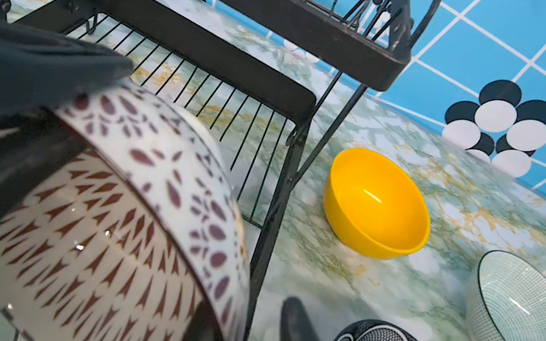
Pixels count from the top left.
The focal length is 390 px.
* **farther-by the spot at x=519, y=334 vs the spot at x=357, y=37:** 28.5 cm
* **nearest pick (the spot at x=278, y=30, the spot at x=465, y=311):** the spot at x=278, y=30
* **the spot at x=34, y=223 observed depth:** 13.7 cm
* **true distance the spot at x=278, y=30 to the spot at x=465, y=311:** 40.6 cm
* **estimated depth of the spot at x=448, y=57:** 59.8 cm
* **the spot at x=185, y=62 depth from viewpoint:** 47.6 cm
